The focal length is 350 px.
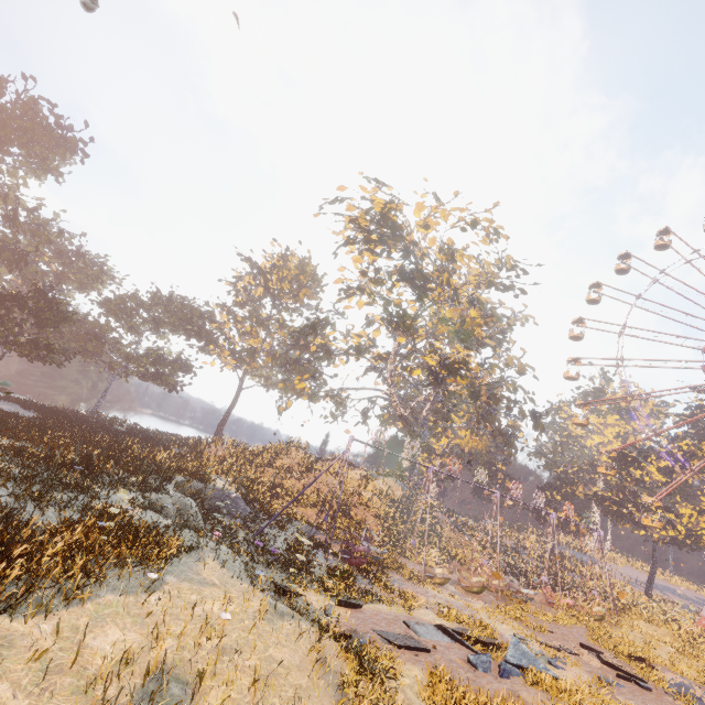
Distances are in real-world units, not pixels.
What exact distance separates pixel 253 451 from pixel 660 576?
74.9 m

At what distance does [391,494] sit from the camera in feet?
95.0

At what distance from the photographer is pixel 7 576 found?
5.93m

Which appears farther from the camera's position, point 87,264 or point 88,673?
point 87,264

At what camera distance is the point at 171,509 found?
46.5 feet

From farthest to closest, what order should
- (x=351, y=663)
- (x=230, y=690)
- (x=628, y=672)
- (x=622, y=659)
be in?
(x=622, y=659), (x=628, y=672), (x=351, y=663), (x=230, y=690)

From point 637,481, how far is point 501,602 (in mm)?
37146

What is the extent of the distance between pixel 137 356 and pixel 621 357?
5717 centimetres

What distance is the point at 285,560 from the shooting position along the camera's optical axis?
47.9 feet

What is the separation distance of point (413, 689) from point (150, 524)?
802 cm

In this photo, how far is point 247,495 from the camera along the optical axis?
2212cm

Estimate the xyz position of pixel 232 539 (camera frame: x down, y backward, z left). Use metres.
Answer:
(8.10, -15.29, 5.18)

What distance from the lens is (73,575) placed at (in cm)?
647

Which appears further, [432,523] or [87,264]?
[87,264]

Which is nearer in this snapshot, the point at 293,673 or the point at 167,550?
the point at 293,673

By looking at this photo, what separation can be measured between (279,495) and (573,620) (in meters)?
22.1

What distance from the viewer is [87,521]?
29.7ft

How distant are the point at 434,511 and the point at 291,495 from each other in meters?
13.6

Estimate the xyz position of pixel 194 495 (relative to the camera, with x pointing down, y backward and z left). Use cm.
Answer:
(682, -1686, 756)

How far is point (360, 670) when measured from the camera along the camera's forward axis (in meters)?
7.47

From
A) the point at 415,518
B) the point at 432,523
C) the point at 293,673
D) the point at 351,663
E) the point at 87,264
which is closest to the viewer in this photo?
the point at 293,673

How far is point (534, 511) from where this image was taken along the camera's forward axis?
5406cm

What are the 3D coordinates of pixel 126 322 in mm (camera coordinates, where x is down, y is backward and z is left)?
(-3862, -44938, 28858)
